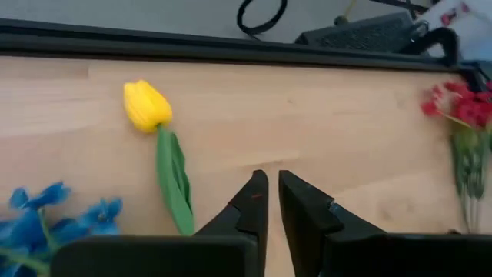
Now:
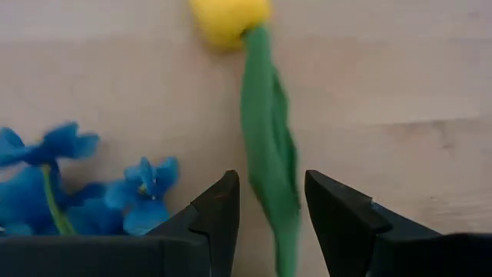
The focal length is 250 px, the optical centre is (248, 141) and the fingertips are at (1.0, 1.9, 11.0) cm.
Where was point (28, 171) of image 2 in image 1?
[29, 213]
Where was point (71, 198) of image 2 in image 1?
[54, 227]
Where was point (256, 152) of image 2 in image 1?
[166, 190]
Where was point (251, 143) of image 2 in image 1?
[163, 184]
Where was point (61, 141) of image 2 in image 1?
[52, 193]
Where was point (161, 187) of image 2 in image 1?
[111, 214]
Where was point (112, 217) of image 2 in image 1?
[82, 233]
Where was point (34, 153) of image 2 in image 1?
[39, 200]
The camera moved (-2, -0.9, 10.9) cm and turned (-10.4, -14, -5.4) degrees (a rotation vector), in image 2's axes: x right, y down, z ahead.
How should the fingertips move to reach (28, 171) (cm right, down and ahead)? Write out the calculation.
In image 1: (29, 213)
Lens distortion: small
Corrected for the turn = (29, 213) rotated by (10.4, 14, 5.4) degrees = (121, 144)
Disparity in x = 121 - 28 = 93 px
Pixels from centre = 121 - 248 = -127 px
Depth = (focal length × move right - pixels from centre × move ahead) / disparity = (250 × (-2) - (-127) × 10.9) / 93 = (-500 - (-1384.3)) / 93 = 884.3 / 93 = 9.5 cm
Right of the camera ≈ -8.5 cm
Down from the camera ≈ 1.1 cm
From the fingertips = (right, down, depth) - fingertips = (-8.5, 1.1, 9.5) - (1.0, 1.9, 11.0) = (-9.5, -0.8, -1.5) cm
Between the fingers? no
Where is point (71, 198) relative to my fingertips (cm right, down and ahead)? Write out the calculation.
In image 1: (54, 227)
Lens distortion: small
Corrected for the turn = (54, 227) rotated by (10.4, 14, 5.4) degrees = (139, 158)
Disparity in x = 139 - 71 = 68 px
Pixels from centre = 139 - 248 = -109 px
Depth = (focal length × move right - pixels from centre × move ahead) / disparity = (250 × (-2) - (-109) × 10.9) / 68 = (-500 - (-1188.1)) / 68 = 688.1 / 68 = 10.1 cm
Right of the camera = (x - centre x) × depth / focal length = (71 - 248) × 10.1 / 250 = -7.2 cm
Down from the camera = (y - centre y) × depth / focal length = (198 - 141) × 10.1 / 250 = 2.3 cm
From the fingertips = (right, down, depth) - fingertips = (-7.2, 2.3, 10.1) - (1.0, 1.9, 11.0) = (-8.2, 0.4, -0.9) cm
Between the fingers? no
